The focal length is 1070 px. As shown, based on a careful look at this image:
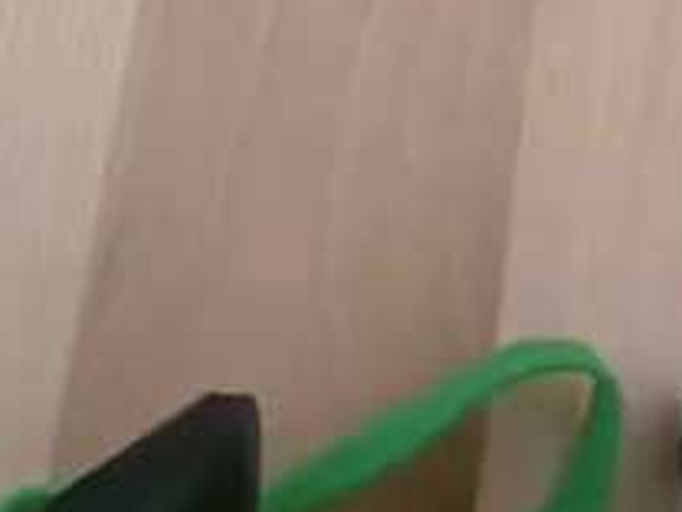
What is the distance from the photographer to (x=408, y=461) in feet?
0.413

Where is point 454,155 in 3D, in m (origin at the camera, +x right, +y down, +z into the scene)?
(0.014, -0.013, 0.132)

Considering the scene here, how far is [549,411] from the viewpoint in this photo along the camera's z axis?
0.409 feet

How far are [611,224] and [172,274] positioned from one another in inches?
2.15

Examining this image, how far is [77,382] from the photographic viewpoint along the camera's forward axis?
13.3 centimetres

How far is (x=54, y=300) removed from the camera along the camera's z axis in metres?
0.136

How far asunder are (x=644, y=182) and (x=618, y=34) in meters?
0.019

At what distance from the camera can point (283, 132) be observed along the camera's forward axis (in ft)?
0.446

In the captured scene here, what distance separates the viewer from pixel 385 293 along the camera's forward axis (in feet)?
0.427

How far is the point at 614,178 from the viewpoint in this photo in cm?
12.9

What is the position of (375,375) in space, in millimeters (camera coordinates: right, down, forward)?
(4, 14, 128)

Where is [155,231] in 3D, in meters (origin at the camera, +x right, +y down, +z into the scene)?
(-0.023, -0.003, 0.136)

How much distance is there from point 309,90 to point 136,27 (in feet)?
0.084

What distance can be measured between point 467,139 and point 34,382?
0.062m

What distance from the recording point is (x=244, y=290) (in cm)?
13.3

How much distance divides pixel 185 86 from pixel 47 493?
5.4 cm

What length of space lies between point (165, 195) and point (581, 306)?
54 millimetres

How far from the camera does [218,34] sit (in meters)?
0.140
